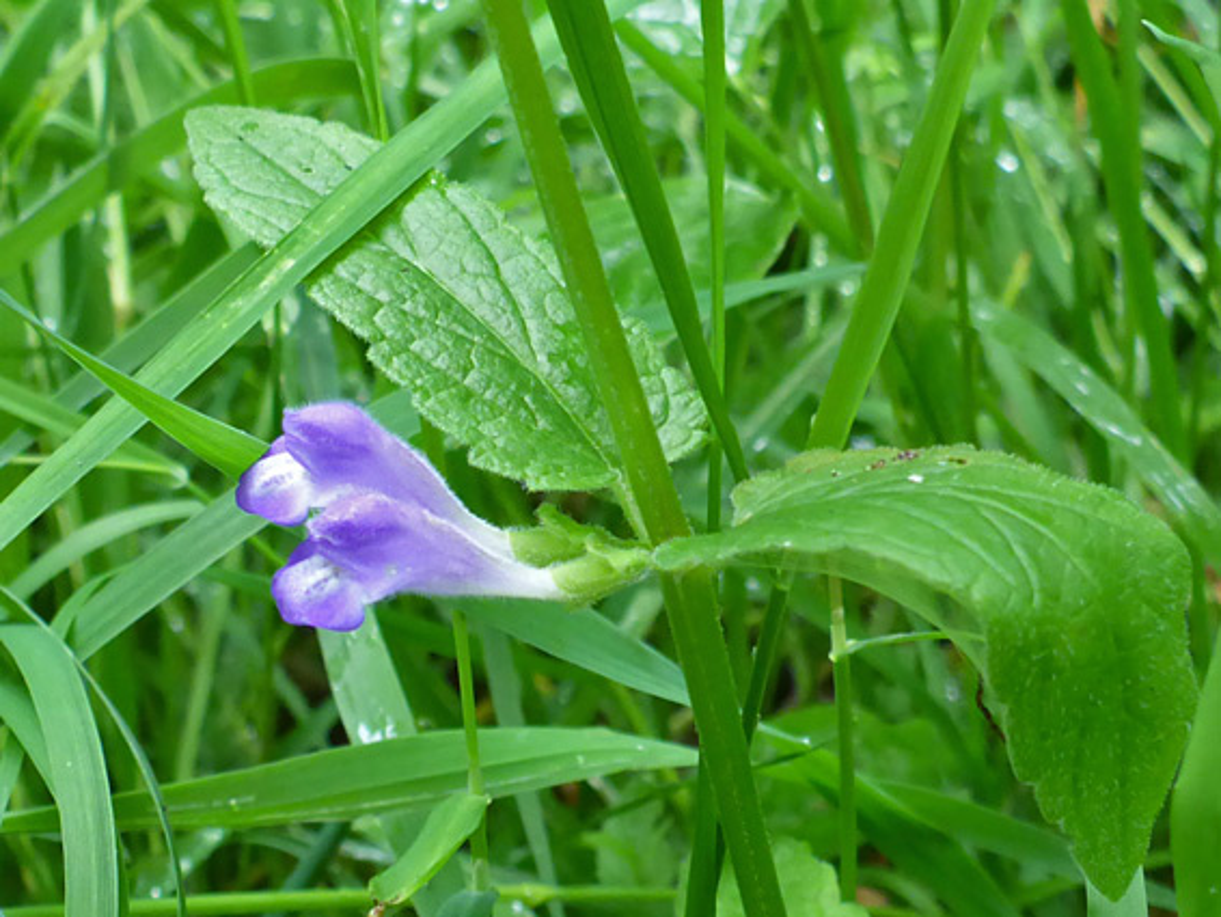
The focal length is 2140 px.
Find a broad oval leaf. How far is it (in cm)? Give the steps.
Pixel: (1025, 607)
Opposite edges: (801, 456), (1181, 749)
Size in pixels = sqrt((1181 - 801)^2 + (749 - 456)^2) = 480 px
Physical size: about 2.6 cm
Distance from the camera = focal length * physical size / size in pixels = 2140 * 2.6 / 480 = 11.6 cm
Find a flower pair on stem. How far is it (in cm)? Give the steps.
Pixel: (376, 523)
Opposite edges: (251, 467), (574, 596)
Size in pixels = sqrt((574 - 251)^2 + (596 - 467)^2) = 348 px
Physical size: about 2.2 cm
Distance from the camera = focal length * physical size / size in pixels = 2140 * 2.2 / 348 = 13.5 cm
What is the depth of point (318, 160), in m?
0.163
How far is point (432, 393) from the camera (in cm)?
13.9
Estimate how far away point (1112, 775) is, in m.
0.117
